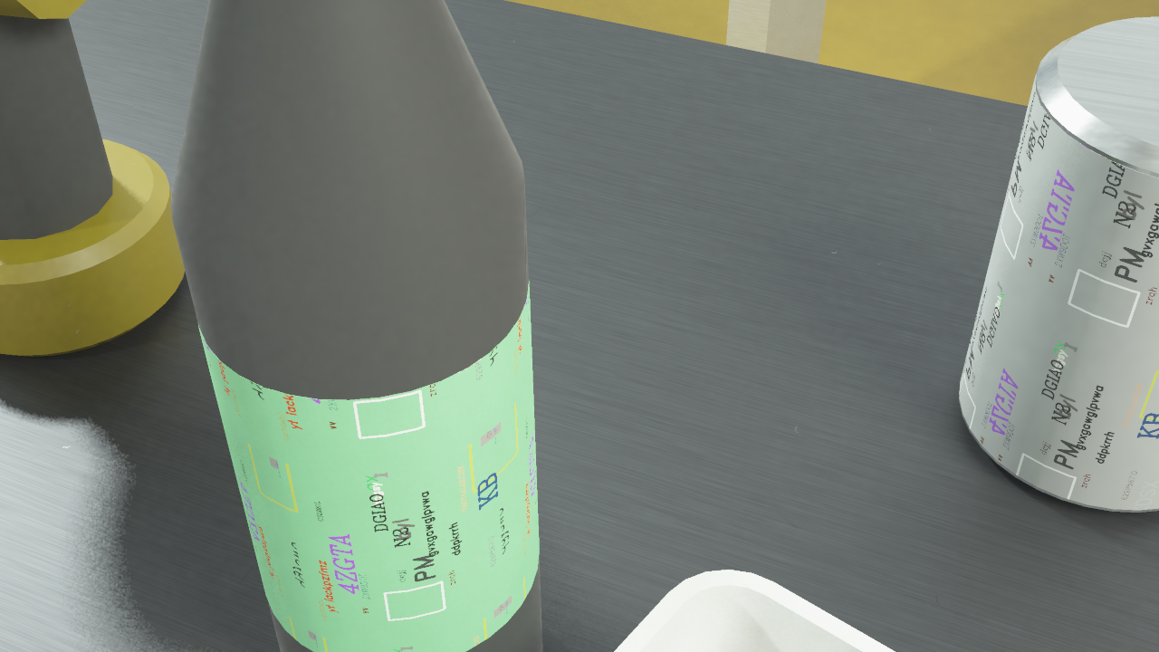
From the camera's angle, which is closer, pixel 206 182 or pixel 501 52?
pixel 206 182

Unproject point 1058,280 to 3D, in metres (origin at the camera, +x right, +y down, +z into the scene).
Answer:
(0.115, -0.011, 0.316)

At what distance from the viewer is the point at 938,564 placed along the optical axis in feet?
1.111

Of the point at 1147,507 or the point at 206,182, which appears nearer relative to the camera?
the point at 206,182

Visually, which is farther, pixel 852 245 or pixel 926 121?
pixel 926 121

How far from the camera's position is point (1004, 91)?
208.6 centimetres

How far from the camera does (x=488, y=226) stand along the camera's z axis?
0.214 meters

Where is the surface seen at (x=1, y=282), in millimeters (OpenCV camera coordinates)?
(-165, -12, 379)

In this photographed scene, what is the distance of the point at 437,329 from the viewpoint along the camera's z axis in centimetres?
21.6

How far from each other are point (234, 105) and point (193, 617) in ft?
0.565

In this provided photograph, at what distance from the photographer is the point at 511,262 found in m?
0.225

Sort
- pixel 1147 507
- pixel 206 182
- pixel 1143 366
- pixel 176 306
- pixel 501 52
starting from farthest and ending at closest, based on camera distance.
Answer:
pixel 501 52, pixel 176 306, pixel 1147 507, pixel 1143 366, pixel 206 182

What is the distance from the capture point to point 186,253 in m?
0.216

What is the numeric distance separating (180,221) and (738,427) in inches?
7.91

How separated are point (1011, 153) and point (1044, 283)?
6.99 inches

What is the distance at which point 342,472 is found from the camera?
23.1cm

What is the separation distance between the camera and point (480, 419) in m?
0.235

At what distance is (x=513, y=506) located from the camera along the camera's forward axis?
0.259 metres

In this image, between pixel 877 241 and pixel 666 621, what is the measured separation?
0.217m

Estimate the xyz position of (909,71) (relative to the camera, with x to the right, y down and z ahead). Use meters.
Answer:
(0.532, -0.409, 2.136)

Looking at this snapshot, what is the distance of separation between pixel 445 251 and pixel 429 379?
0.025 meters

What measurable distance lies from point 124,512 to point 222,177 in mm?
180

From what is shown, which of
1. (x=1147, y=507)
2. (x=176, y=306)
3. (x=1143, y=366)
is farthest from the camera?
(x=176, y=306)
